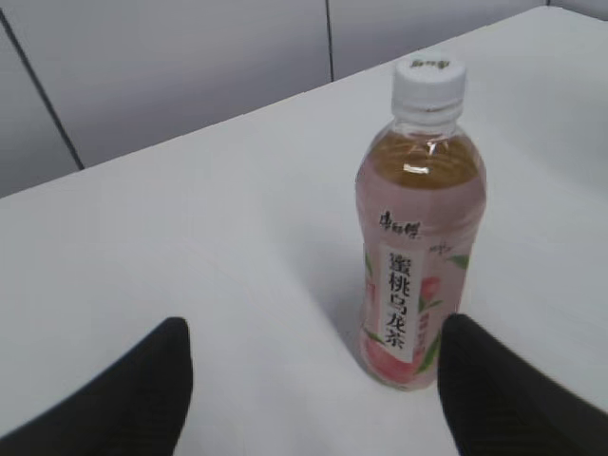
### Give me the depth of the bottle. [inches] No need to be exact.
roughly 9 inches

### What's the actual width across the bottle? [inches] No need to be exact.
roughly 2 inches

### the depth at the bench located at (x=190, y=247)? [inches] No need to be exact.
roughly 17 inches

